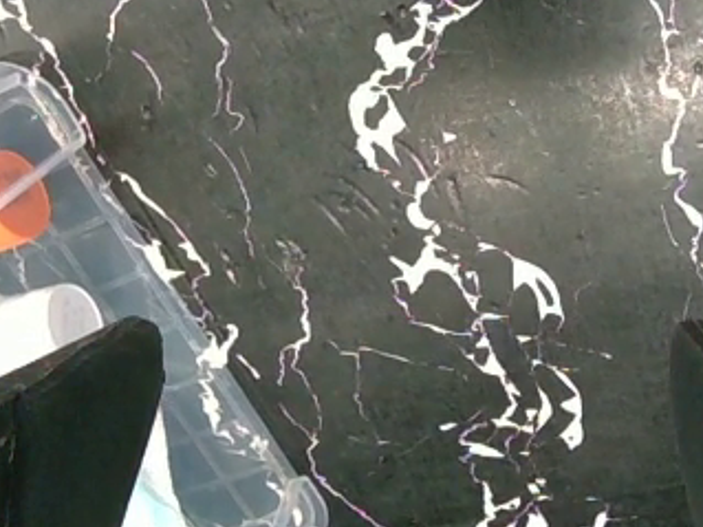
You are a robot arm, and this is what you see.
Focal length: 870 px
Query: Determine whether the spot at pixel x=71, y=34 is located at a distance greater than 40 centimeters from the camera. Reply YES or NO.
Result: NO
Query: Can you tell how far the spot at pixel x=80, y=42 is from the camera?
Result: 27.3 centimeters
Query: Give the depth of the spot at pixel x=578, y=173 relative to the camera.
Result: 26.0 centimeters
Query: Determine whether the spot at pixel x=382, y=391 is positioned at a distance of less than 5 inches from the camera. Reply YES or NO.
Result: NO
